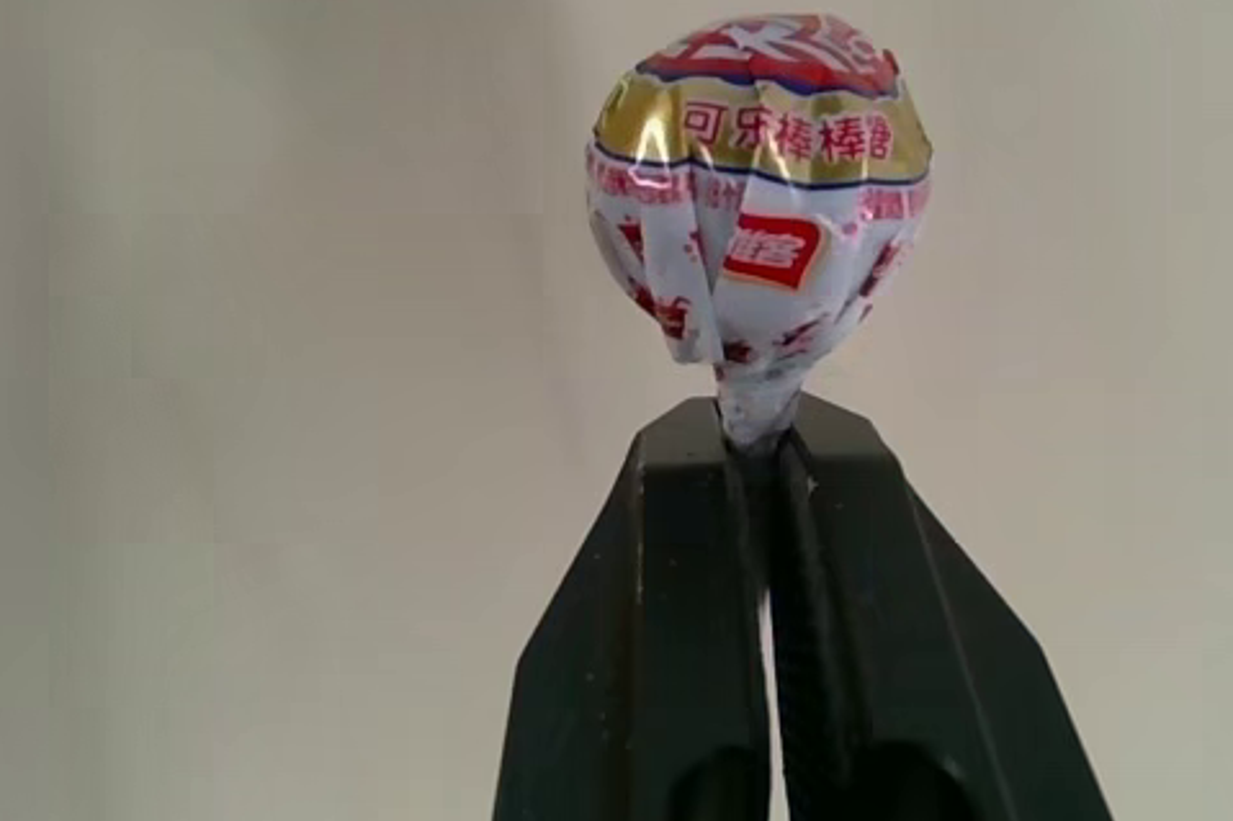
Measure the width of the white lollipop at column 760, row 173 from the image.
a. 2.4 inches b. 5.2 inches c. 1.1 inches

c.

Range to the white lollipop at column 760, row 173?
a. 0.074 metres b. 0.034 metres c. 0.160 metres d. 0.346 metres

a.

